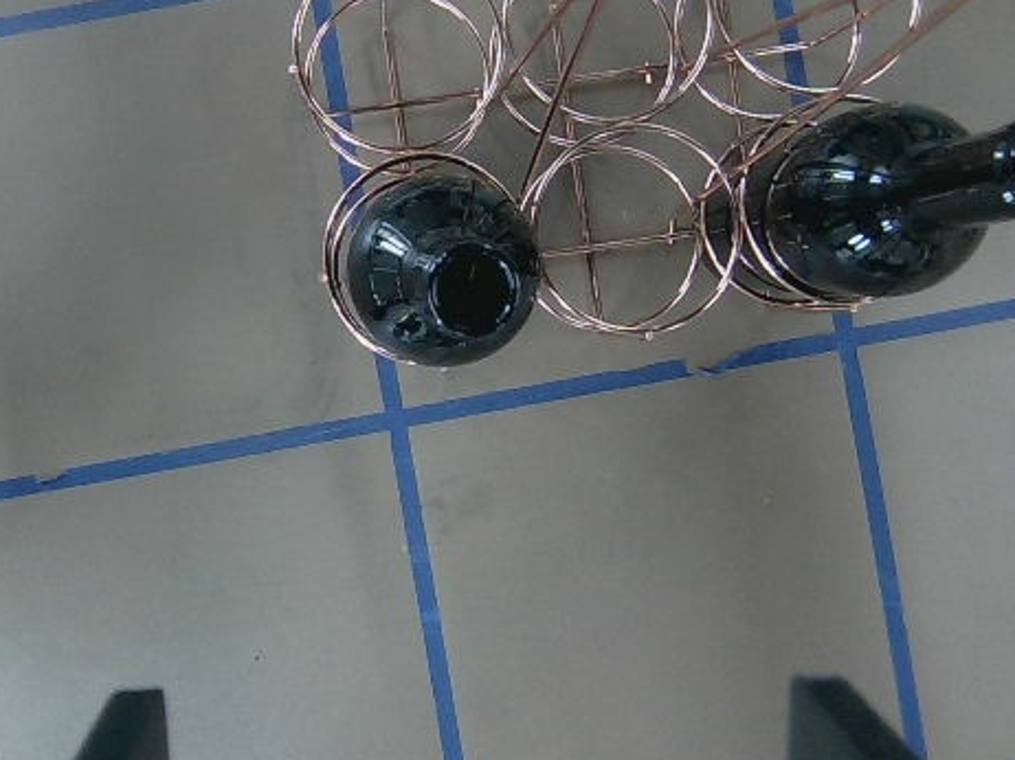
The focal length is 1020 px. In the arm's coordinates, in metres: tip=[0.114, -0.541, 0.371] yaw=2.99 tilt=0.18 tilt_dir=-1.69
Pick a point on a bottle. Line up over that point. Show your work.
Bottle: at (442, 253)
Where the gripper would land: (427, 490)
Gap right in the picture ≈ 0.001 m
Gap up in the picture ≈ 0.086 m
Picture right, in the arm's axes = (cos(yaw), sin(yaw)) = (cos(2.99), sin(2.99)) = (-0.989, 0.151)
Picture up, in the arm's axes = (-sin(yaw), cos(yaw)) = (-0.151, -0.989)
Move = gap right × picture right + gap up × picture up = 0.001 × (-0.989, 0.151) + 0.086 × (-0.151, -0.989) = (-0.014, -0.085) m
Target = tip + move = (0.114, -0.541) + (-0.014, -0.085) = (0.100, -0.626) m
Length of the move = √((-0.014)² + (-0.085)²) = 0.086 m
Lined up before moving (within 0.02 m)? 0.086 ≥ 0.02, so no
